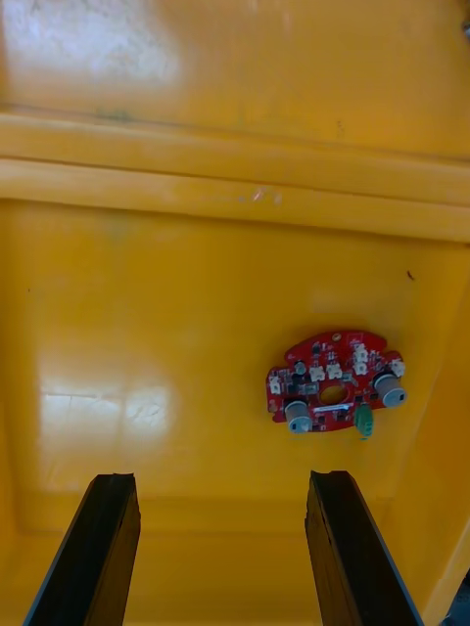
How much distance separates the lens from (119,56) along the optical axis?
18.7cm

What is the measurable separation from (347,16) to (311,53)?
23 mm

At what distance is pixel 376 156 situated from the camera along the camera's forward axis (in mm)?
211

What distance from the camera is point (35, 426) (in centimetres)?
26.5

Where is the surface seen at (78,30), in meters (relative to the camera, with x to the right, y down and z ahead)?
(-0.070, -0.131, 0.182)

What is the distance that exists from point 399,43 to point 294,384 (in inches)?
7.85

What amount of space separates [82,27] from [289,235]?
147 millimetres

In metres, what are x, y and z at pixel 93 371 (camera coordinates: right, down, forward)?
(-0.087, 0.044, 0.252)

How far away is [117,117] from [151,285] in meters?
0.092

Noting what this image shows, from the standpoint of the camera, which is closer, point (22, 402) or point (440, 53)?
point (440, 53)

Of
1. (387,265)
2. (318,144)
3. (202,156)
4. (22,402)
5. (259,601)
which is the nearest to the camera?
(202,156)

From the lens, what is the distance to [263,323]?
9.69 inches

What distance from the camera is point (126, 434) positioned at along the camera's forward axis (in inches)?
10.75

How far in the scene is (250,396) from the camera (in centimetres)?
26.7

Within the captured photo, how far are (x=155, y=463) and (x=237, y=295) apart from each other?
0.145 meters

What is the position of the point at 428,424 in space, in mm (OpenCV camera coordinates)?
(148, 88, 278)

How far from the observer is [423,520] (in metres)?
0.279

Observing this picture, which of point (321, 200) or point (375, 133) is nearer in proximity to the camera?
point (321, 200)

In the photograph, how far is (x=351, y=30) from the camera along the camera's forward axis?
189mm

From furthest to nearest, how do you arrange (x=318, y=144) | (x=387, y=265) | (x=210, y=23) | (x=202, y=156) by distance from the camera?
(x=387, y=265)
(x=318, y=144)
(x=210, y=23)
(x=202, y=156)

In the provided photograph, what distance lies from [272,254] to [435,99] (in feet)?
0.390

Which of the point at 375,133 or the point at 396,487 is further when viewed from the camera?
the point at 396,487

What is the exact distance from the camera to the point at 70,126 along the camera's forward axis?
0.465ft
